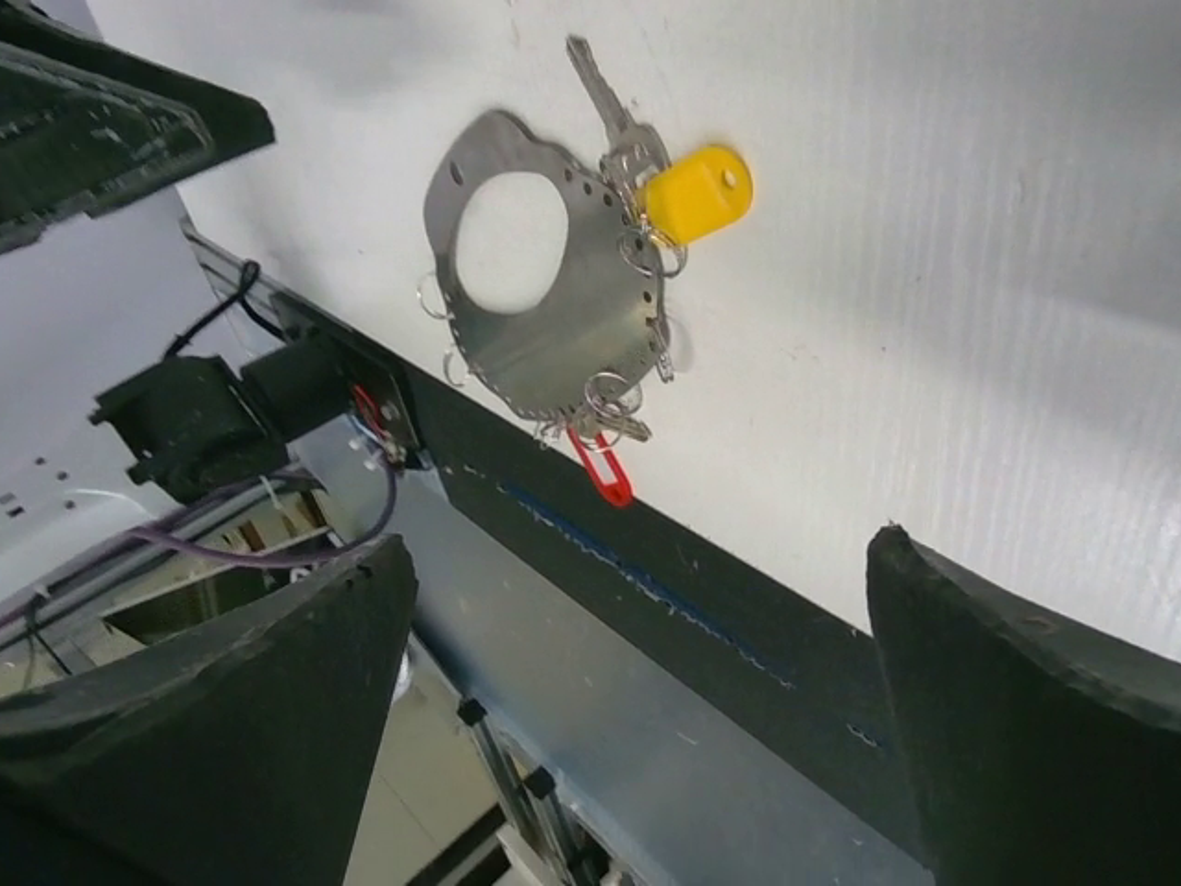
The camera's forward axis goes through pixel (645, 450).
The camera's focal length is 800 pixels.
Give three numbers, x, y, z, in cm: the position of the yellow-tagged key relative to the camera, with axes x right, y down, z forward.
(1.6, -7.3, 22.8)

